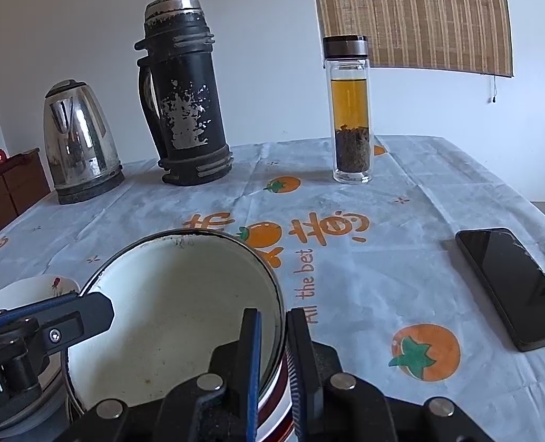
In camera coordinates, point (322, 69) has a depth of 5.2ft.
From the camera's viewpoint, the farther of point (279, 411) and point (439, 117) is point (439, 117).
From point (322, 69) to point (293, 10) it is 1.2ft.
As far as I can tell, point (283, 87) is 5.4ft from the camera.
